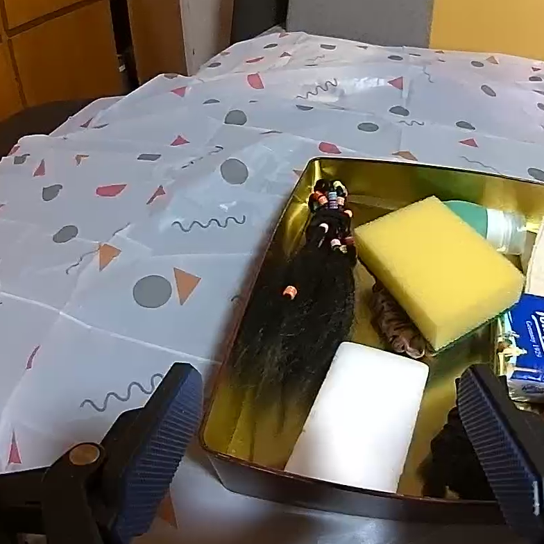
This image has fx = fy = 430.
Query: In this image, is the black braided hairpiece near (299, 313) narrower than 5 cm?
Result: No.
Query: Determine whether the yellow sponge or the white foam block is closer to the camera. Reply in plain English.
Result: It's the white foam block.
